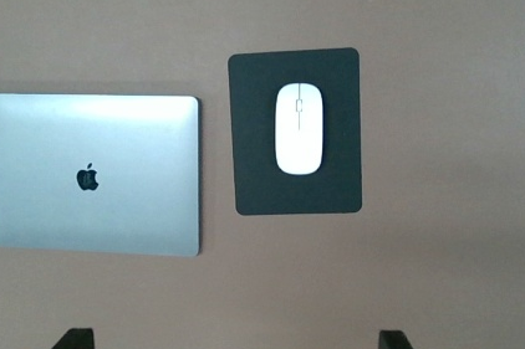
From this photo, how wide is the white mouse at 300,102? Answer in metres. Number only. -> 0.059
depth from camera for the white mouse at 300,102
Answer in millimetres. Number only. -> 604
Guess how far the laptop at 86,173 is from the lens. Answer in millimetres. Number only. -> 646
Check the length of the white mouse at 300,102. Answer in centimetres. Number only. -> 11.4
